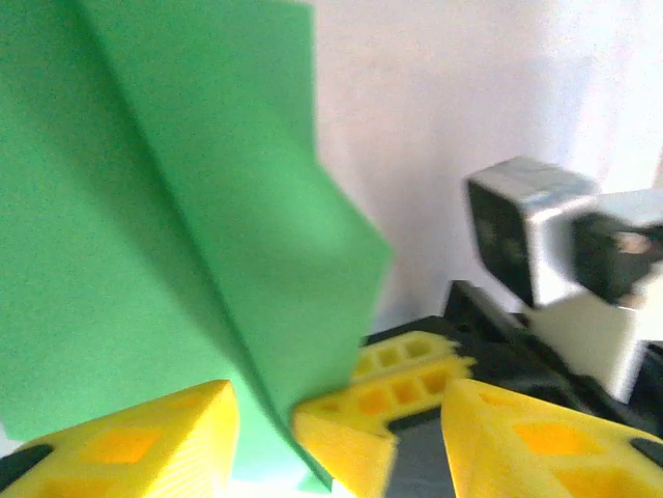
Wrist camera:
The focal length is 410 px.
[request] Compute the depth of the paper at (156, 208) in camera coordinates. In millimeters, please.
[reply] 108 millimeters.
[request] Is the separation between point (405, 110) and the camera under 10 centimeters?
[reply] No.
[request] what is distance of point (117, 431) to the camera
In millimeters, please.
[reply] 70 millimeters.
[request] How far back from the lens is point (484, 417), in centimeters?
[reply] 7.0 centimeters.
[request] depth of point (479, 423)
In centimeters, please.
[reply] 7.1 centimeters.
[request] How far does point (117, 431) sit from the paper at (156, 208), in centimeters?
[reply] 5.8 centimeters.
